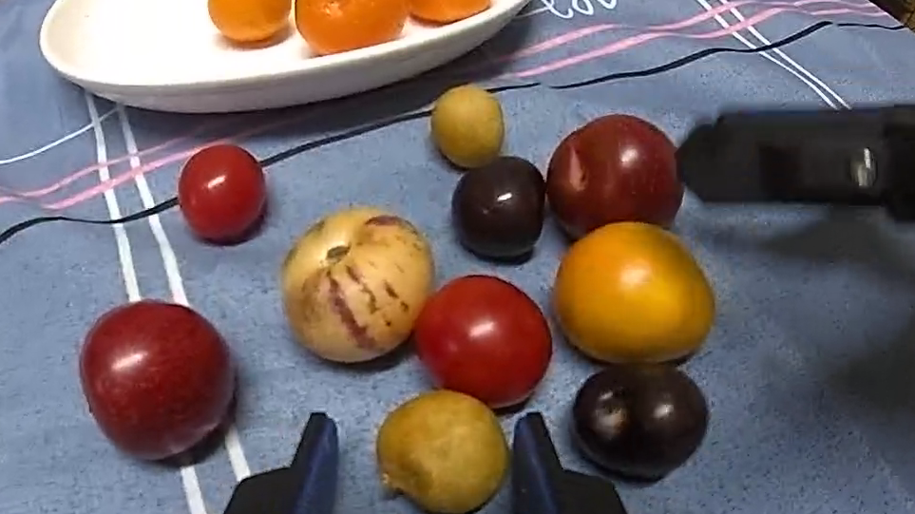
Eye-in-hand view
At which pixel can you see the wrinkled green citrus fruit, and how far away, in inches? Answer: There isn't a wrinkled green citrus fruit in this view.
Please report the distance between the lens and the white plate at pixel [90, 54]. Answer: 9.2in
